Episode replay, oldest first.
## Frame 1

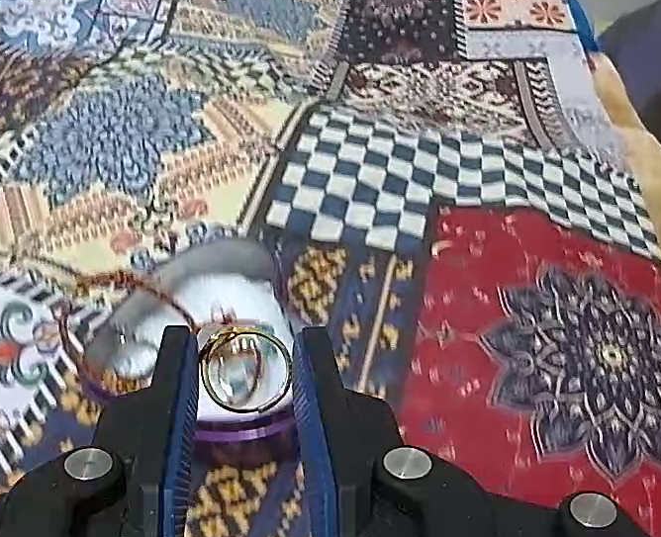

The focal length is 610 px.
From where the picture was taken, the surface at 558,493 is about 21.0 cm away.
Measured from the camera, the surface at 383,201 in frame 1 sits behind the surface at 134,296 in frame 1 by 7.9 cm.
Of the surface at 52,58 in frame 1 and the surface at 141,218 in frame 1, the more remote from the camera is the surface at 52,58 in frame 1.
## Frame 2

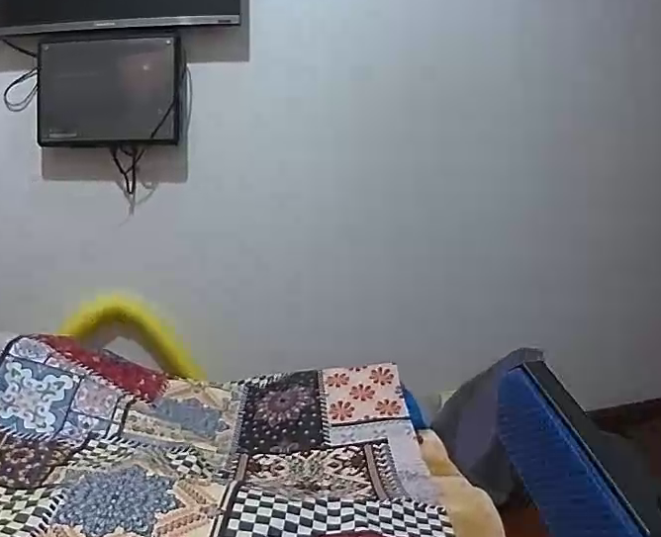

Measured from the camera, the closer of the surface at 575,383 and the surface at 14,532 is the surface at 14,532.
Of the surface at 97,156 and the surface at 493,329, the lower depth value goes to the surface at 97,156.
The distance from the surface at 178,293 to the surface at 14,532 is 118.8 cm.
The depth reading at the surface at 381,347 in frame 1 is 26.8 cm.
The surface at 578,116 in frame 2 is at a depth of 172.1 cm.
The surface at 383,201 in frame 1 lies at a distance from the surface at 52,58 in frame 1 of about 40.4 cm.
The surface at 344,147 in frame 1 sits 36.2 cm from the camera.
